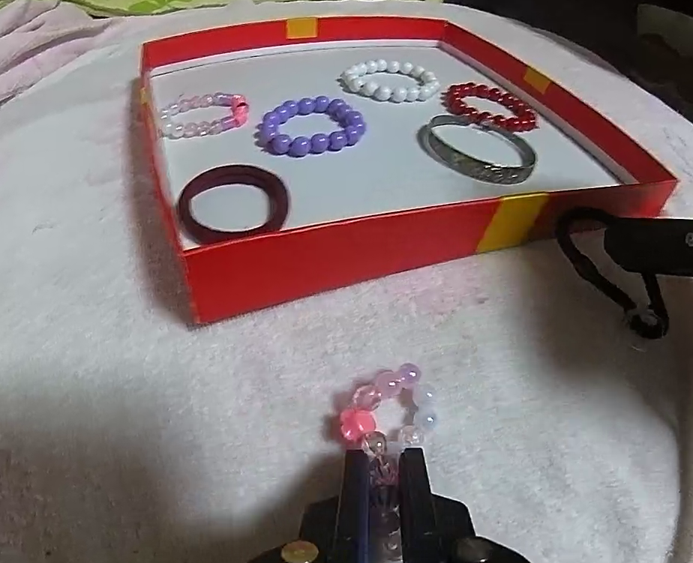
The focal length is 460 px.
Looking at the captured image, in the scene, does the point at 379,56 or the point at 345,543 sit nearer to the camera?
the point at 345,543

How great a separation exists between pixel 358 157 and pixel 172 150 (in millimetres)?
97

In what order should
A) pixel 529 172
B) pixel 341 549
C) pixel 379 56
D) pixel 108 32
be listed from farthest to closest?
pixel 108 32, pixel 379 56, pixel 529 172, pixel 341 549

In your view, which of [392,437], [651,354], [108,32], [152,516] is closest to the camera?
[152,516]

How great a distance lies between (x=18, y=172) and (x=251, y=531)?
256mm

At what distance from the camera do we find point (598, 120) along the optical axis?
262mm

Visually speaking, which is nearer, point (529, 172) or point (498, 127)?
point (529, 172)

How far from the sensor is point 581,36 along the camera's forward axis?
0.81 meters

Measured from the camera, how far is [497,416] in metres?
0.14

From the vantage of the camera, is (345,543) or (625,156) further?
(625,156)

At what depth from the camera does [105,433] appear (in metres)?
0.13

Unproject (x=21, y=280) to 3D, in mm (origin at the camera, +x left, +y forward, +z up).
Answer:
(146, 170, 6)

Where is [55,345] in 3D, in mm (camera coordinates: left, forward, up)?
(110, 147, -20)

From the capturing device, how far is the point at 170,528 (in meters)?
0.11

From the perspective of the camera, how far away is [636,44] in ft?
2.28

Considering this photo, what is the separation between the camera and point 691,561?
0.10 metres

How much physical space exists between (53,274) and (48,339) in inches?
1.49

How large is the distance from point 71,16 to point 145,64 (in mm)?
338

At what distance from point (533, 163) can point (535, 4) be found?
98.5cm

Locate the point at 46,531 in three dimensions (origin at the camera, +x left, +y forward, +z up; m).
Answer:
(0.092, 0.101, -0.070)

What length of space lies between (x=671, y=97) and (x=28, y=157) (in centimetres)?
94.5

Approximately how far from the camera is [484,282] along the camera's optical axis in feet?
0.58

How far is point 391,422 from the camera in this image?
0.14 metres
